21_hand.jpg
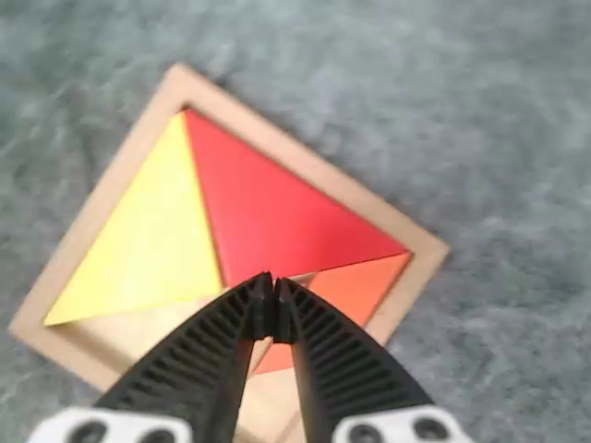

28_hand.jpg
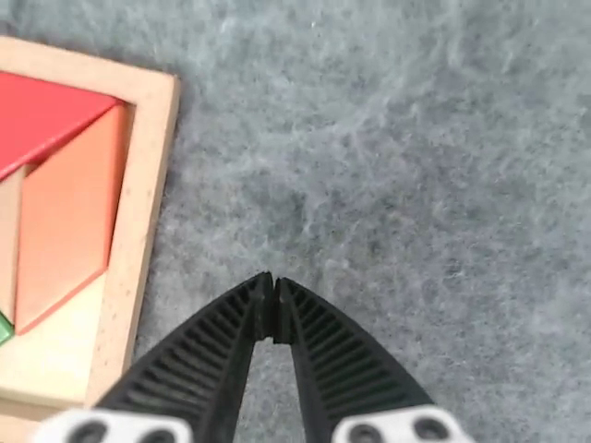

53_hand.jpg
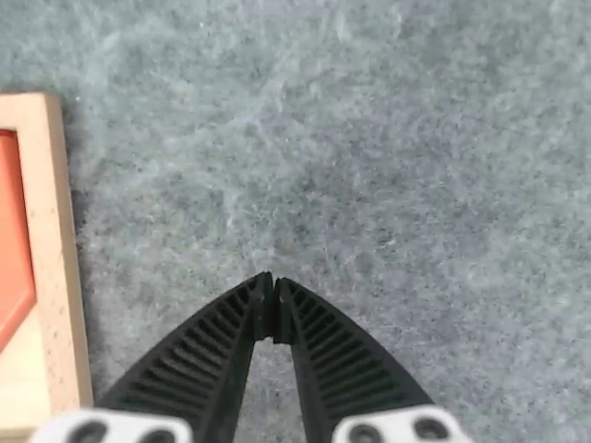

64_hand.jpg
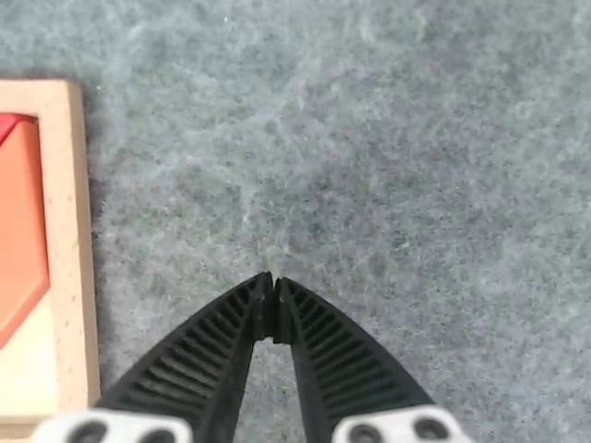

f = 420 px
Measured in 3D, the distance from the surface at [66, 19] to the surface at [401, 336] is 150 millimeters.
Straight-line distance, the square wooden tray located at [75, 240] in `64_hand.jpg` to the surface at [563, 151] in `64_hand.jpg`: 158 millimeters.
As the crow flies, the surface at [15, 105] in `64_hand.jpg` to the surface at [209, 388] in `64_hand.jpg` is 102 millimeters.
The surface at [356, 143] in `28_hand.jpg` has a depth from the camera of 134 millimeters.
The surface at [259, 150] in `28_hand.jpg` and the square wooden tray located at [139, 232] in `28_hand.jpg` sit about 44 millimeters from each other.
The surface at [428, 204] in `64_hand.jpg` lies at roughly 140 millimeters from the camera.
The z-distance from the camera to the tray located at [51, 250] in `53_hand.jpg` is 129 millimeters.
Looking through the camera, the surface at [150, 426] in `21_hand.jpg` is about 72 millimeters away.
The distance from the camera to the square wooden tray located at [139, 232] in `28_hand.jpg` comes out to 125 millimeters.
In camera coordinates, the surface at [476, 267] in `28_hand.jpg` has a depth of 140 millimeters.
